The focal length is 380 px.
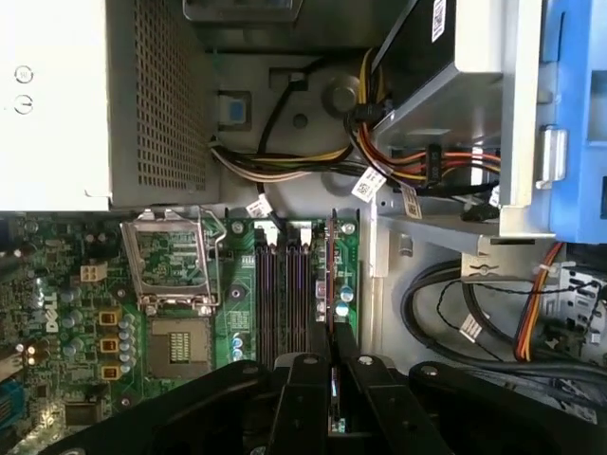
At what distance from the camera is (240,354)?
251 millimetres

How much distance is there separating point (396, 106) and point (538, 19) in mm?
68

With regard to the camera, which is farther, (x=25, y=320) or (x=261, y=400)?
(x=25, y=320)

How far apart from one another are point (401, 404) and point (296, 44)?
21.3 cm

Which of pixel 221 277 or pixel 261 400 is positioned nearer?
pixel 261 400

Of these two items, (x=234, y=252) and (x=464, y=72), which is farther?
(x=234, y=252)

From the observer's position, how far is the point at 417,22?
0.13 metres

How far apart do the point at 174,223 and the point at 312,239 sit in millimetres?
85

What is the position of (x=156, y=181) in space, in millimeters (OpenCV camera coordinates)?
(-53, -18, 135)

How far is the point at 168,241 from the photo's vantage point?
0.24 m

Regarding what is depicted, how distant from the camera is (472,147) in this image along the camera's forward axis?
23.2cm

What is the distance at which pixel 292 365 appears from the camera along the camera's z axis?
0.380 feet

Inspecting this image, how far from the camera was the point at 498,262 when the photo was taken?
0.21m

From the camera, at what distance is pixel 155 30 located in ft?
0.43

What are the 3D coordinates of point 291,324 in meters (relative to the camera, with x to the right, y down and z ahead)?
(-0.008, 0.060, 0.244)

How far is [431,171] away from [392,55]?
75 mm

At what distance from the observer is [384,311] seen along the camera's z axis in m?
0.27

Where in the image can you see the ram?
(331, 285)
